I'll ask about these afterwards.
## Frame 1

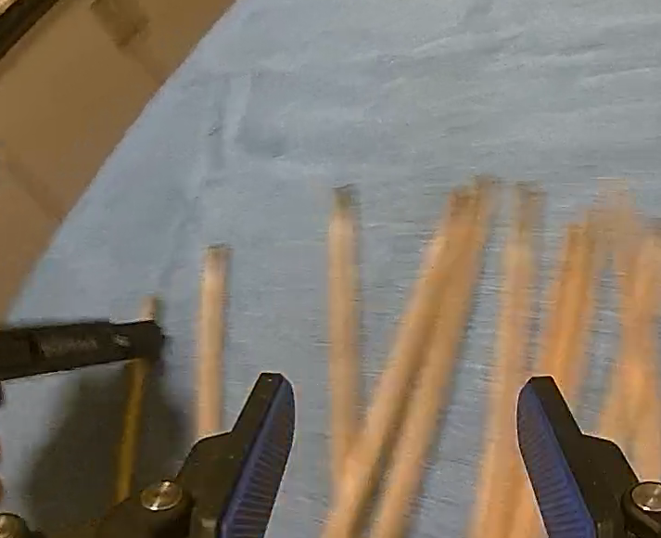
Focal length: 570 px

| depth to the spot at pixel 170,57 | 120 cm. |
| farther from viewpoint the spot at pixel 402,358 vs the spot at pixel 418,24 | The spot at pixel 418,24. |
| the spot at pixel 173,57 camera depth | 121 cm. |
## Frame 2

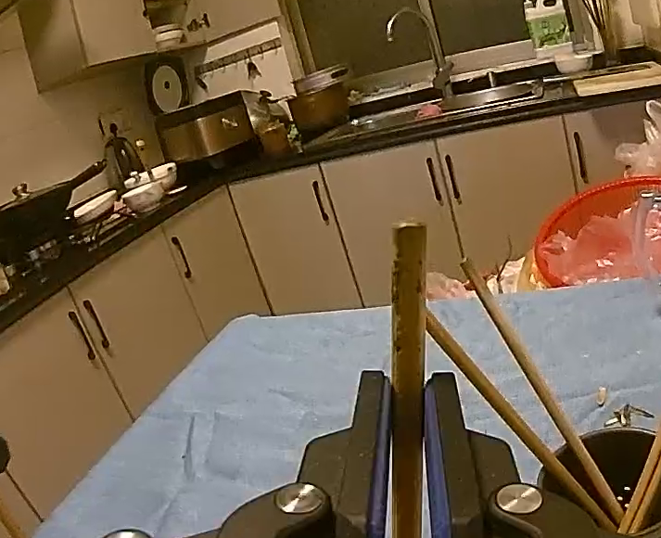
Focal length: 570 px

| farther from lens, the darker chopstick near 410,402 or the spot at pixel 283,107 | The spot at pixel 283,107. |
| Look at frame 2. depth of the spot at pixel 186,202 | 166 cm. |
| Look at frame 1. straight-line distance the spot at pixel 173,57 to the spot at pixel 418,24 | 98 cm. |
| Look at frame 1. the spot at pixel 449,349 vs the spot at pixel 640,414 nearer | The spot at pixel 640,414. |
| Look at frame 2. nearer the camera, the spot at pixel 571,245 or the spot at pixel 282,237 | The spot at pixel 571,245. |
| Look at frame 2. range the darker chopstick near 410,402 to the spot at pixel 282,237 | 177 cm. |
